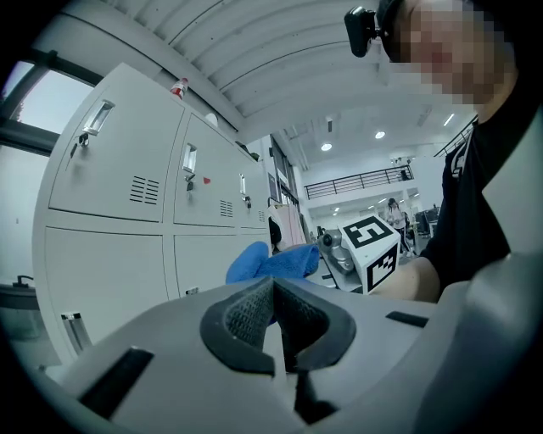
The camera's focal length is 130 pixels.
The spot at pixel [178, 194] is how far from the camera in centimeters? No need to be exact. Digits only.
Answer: 31
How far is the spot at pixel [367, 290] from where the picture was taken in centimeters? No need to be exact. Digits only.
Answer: 11
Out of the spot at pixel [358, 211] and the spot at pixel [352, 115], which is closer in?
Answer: spot at pixel [352, 115]
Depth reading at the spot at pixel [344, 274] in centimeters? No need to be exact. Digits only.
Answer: 13
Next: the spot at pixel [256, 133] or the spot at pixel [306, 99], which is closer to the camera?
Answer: spot at pixel [306, 99]
